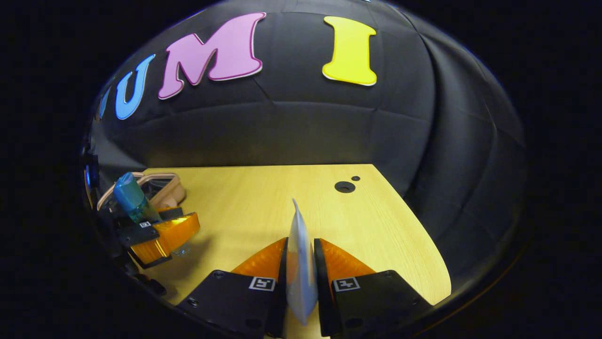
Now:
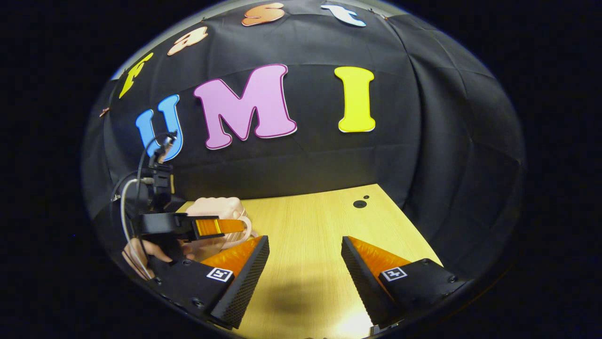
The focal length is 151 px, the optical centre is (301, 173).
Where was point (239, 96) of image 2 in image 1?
[203, 42]
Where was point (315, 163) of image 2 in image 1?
[284, 120]
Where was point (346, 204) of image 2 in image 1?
[325, 184]
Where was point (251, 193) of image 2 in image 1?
[206, 159]
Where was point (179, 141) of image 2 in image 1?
[138, 95]
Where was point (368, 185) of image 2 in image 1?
[360, 164]
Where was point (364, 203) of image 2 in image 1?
[351, 186]
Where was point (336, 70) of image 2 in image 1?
[327, 18]
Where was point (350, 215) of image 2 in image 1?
[327, 200]
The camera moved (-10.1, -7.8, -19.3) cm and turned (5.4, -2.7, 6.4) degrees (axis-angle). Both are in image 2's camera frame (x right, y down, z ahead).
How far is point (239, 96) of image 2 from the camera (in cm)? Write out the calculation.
Match in image 1: (203, 42)
Lens distortion: too large to triangulate
Estimated depth ~ 42.7 cm
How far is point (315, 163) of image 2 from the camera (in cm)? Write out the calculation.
Match in image 1: (284, 120)
Lens distortion: too large to triangulate
Estimated depth ~ 60.5 cm
